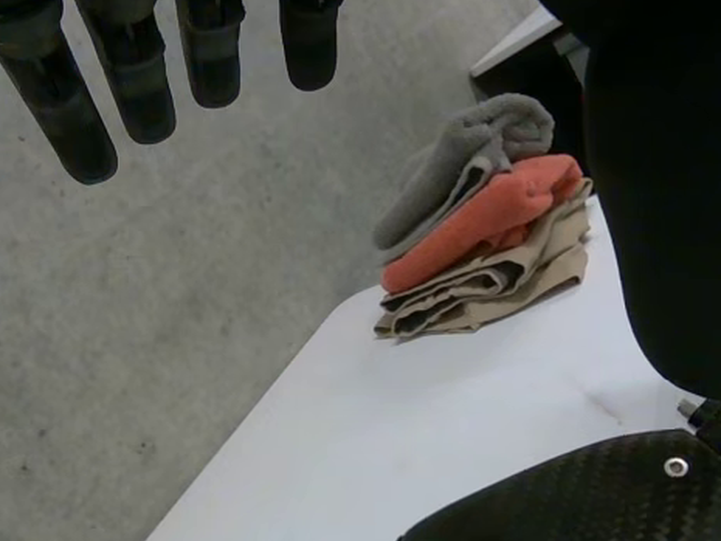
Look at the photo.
Between point (275, 241) and point (191, 301), the one lying at greater depth is point (275, 241).
Between point (503, 326) and point (444, 475), the more distant from the lens is point (503, 326).
Measured in 3D, the distance from point (287, 516) to point (503, 326) is 0.275 m.
The distance between the camera and point (287, 516) comes out to 0.521 m.
Point (92, 216) has a depth from the camera of 0.742 m.
The distance from the camera to point (419, 76) is 1.535 m.
The segment joining point (191, 301) and point (419, 76) has a length of 0.961 m.
